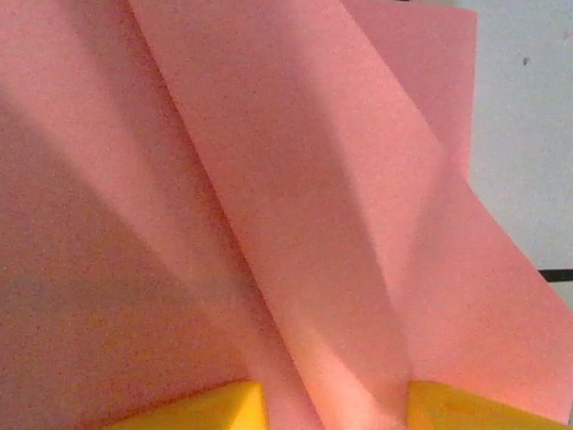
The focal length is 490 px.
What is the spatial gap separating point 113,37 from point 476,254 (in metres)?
0.08

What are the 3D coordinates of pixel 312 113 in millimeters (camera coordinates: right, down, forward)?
(5, -17, 83)

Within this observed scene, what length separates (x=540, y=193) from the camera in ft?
0.43

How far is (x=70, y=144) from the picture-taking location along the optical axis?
7.1cm

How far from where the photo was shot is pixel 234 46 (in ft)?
0.25

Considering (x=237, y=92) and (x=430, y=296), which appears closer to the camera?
(x=237, y=92)

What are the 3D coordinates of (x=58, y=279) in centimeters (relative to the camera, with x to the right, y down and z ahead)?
(-3.3, 0.9, 7.3)

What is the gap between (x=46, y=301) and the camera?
0.07 m

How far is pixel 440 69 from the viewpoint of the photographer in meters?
0.10

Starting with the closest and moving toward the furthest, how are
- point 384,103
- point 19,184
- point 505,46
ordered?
point 19,184
point 384,103
point 505,46

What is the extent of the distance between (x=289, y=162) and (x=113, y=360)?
0.04 m

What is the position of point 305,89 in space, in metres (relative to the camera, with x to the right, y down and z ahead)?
(0.003, -0.021, 0.082)

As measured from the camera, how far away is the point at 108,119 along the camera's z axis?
7.4 centimetres

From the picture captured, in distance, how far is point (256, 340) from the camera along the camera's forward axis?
0.298ft

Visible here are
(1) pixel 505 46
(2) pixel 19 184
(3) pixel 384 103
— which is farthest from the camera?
(1) pixel 505 46

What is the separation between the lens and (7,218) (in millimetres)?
69

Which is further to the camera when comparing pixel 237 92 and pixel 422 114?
pixel 422 114

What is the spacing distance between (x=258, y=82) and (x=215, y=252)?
29mm

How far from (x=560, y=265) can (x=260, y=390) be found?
10.4cm

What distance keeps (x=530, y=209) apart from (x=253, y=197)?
0.09m

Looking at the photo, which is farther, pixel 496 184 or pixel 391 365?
pixel 496 184

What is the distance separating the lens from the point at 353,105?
8.6cm
